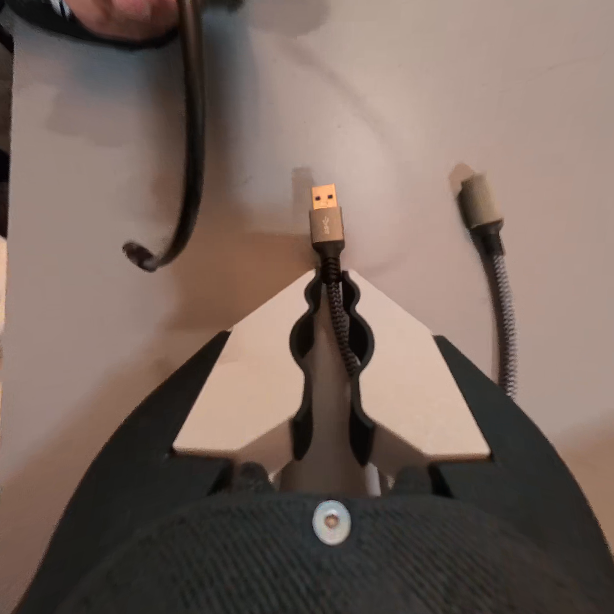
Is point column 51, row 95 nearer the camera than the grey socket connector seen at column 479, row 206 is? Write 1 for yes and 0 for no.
0
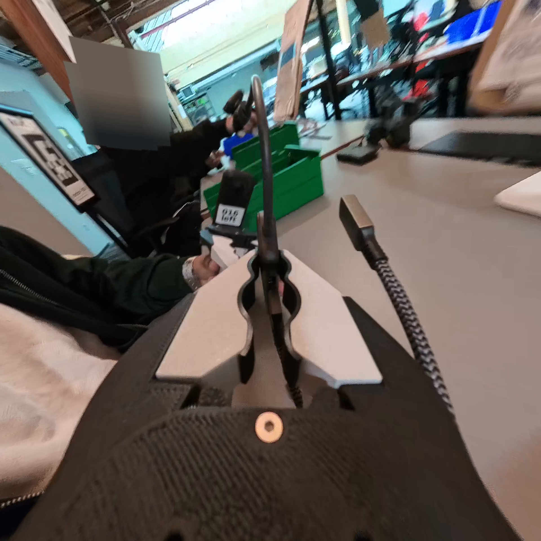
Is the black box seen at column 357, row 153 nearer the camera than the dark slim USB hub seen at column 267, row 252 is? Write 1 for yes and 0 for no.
0
